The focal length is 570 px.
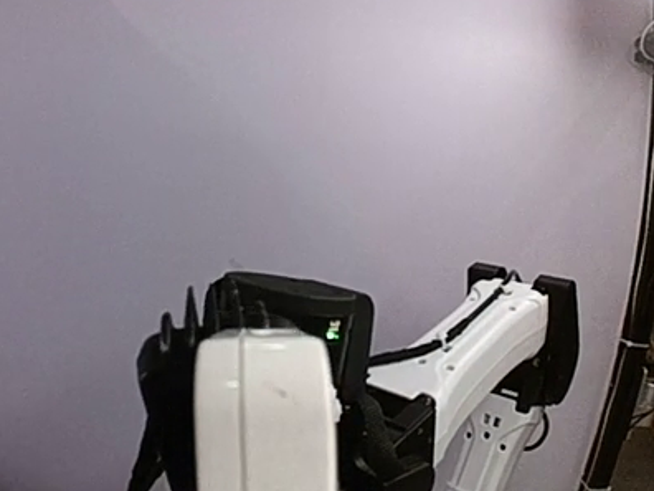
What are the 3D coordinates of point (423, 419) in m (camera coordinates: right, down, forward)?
(0.053, 0.092, 0.292)

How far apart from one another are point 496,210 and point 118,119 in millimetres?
479

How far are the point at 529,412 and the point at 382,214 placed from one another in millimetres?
300

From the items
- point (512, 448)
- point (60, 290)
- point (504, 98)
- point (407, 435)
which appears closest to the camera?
point (407, 435)

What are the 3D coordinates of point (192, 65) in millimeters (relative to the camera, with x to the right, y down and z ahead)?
(-163, -221, 657)

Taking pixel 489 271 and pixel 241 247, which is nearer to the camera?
pixel 489 271

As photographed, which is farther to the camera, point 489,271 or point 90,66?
point 90,66

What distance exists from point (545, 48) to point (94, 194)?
59.6 cm

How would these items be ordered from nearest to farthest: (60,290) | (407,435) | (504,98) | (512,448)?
(407,435), (512,448), (504,98), (60,290)

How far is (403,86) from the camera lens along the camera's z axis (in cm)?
65.1

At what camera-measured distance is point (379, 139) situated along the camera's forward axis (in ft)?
2.158

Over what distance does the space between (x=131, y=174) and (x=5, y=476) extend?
0.511m

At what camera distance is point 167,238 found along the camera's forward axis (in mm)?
677

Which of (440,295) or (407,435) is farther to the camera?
(440,295)

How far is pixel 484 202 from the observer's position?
2.165 ft

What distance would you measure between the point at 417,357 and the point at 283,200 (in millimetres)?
357

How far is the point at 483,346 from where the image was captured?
367 mm

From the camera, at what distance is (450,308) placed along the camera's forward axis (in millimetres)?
673

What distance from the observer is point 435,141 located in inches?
25.80

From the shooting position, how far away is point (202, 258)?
2.224 feet

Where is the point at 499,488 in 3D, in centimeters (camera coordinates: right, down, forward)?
(15.5, 21.2, 45.3)

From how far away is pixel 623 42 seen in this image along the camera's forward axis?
0.633 m
